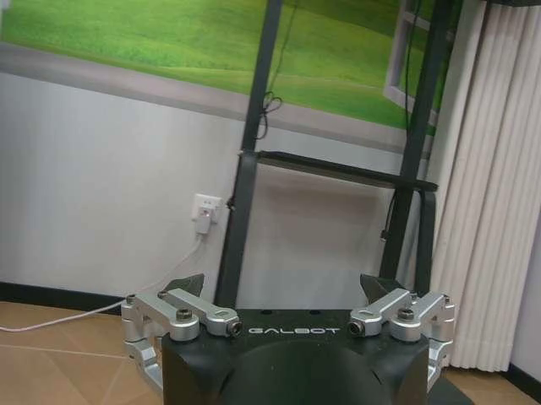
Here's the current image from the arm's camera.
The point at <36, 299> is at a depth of 1.03 metres.
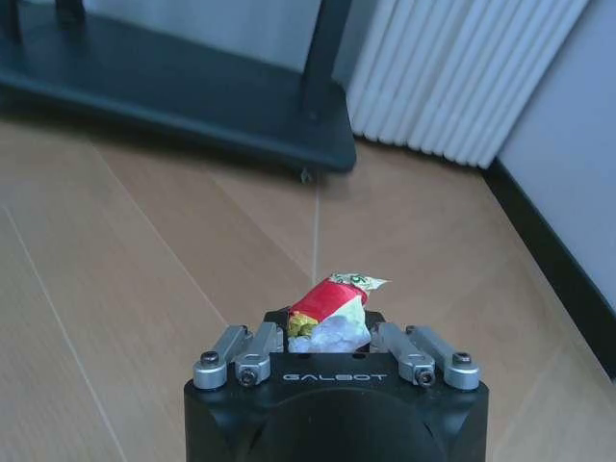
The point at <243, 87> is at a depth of 0.68 metres.
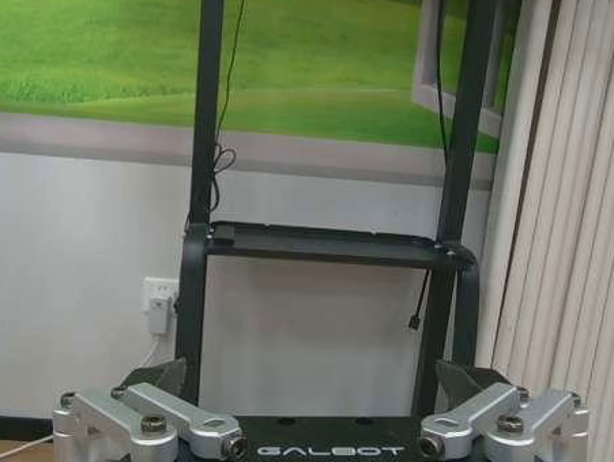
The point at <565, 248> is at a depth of 1.11 metres.
